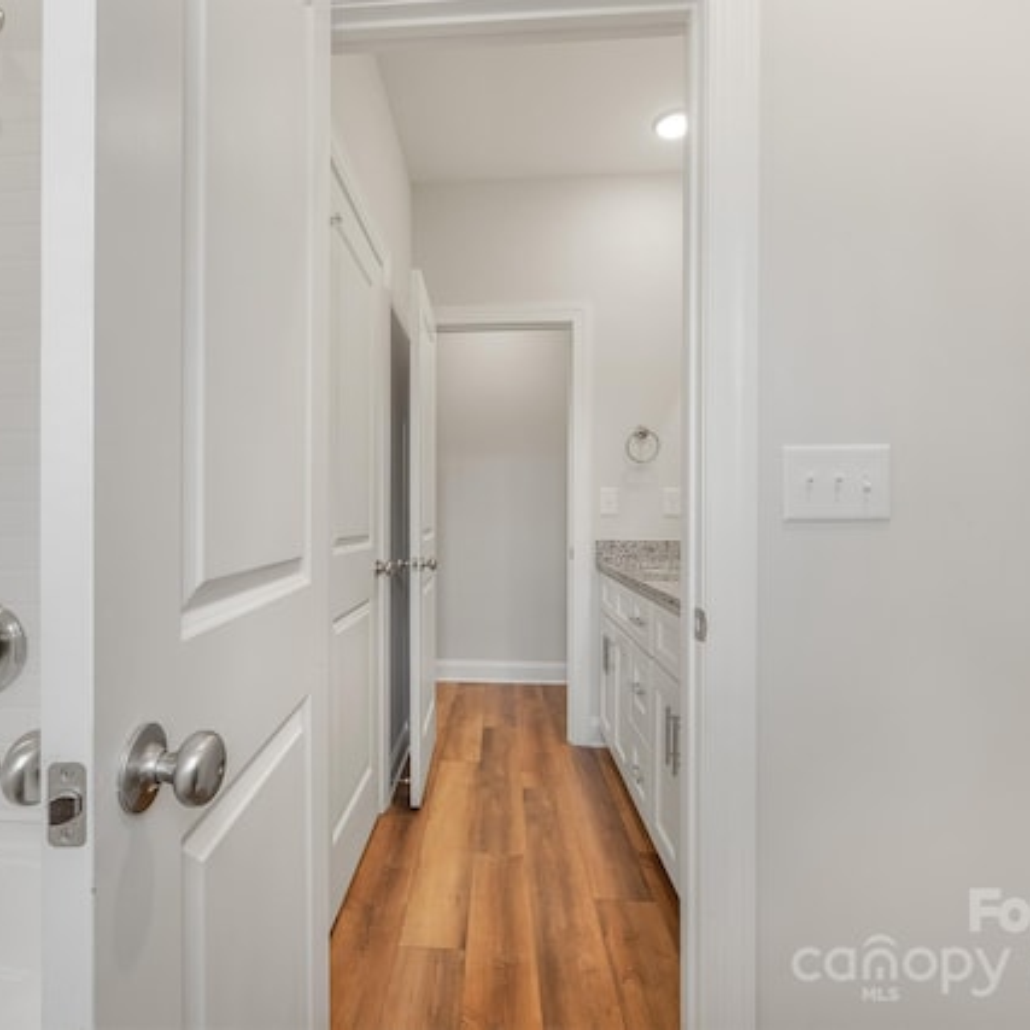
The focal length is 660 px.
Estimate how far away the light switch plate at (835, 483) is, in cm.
108.3
